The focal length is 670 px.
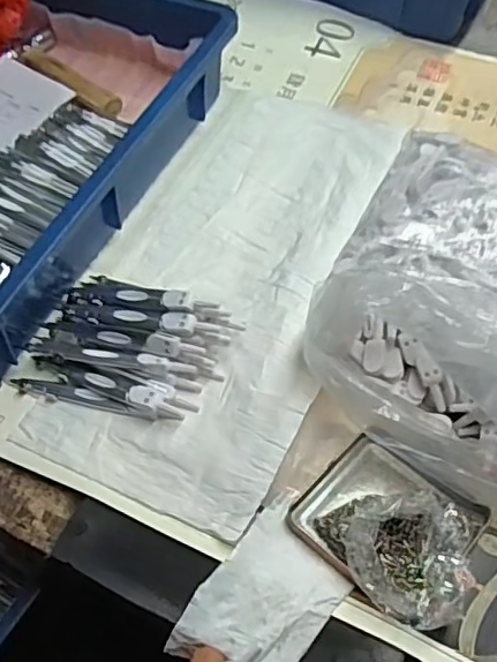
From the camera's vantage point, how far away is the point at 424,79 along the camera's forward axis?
0.694 metres

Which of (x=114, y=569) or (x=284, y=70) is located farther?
(x=284, y=70)

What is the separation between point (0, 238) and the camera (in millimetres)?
523

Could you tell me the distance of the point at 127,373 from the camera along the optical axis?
1.548 feet

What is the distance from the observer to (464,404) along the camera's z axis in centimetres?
45.7

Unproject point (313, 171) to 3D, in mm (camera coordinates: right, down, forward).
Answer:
(53, -134, 618)

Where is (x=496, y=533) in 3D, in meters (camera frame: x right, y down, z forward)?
(0.155, 0.130, 0.425)

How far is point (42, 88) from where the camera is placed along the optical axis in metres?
0.654

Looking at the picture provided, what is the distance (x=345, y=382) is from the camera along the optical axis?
0.439 meters

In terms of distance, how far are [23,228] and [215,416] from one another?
220 millimetres

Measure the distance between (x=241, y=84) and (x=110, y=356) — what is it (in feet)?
1.152

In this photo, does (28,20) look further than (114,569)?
Yes

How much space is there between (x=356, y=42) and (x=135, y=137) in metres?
0.305

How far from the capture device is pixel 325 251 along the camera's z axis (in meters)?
0.540

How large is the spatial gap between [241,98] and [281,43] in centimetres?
9.9

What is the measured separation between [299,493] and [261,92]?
1.387 feet

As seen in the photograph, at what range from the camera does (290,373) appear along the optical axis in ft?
1.547

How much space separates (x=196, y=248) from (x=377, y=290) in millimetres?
186

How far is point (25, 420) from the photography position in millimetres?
464

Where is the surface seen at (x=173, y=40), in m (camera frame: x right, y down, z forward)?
(-0.074, -0.265, 0.664)
